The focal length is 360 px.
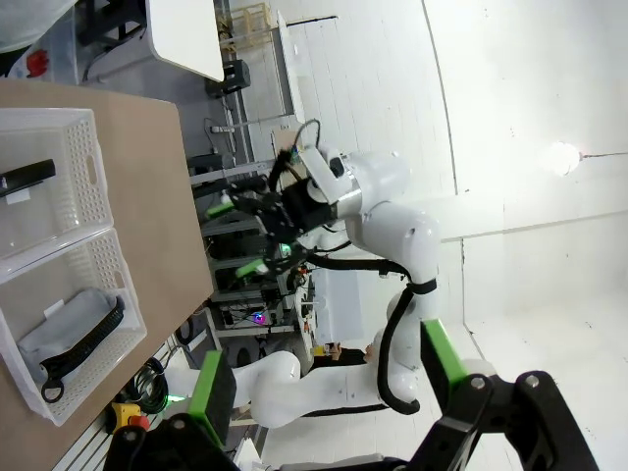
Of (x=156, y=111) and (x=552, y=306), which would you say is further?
(x=552, y=306)

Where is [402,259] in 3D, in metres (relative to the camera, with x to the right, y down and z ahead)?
(0.140, 0.029, 0.555)

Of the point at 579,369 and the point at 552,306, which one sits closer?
the point at 579,369

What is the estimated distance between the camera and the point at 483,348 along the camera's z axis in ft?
12.66

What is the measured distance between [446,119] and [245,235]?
108.01 inches

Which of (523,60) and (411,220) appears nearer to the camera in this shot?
(411,220)

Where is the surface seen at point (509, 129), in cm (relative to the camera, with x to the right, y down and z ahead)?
(238.9, -137.2, 376.7)

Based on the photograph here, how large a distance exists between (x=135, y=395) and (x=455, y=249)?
4.15 meters

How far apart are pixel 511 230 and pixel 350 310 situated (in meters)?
2.80

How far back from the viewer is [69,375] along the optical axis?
0.45 m

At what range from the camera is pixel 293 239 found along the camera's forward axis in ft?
1.65

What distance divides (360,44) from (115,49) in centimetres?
294.9

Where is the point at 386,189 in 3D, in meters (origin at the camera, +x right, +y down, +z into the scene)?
(0.116, -0.083, 0.566)

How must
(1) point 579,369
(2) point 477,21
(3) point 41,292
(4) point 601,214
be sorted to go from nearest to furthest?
(3) point 41,292 < (1) point 579,369 < (2) point 477,21 < (4) point 601,214

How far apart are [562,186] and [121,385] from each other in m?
4.92

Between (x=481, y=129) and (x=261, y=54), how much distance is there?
113.29 inches

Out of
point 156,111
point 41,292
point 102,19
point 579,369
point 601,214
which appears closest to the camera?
point 41,292

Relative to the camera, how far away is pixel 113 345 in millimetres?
554

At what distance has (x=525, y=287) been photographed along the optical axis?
13.867ft

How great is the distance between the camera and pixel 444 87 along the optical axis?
3.79 meters

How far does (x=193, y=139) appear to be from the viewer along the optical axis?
2.93 m

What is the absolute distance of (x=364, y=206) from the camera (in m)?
0.56

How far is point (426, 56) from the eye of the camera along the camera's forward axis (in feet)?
12.21
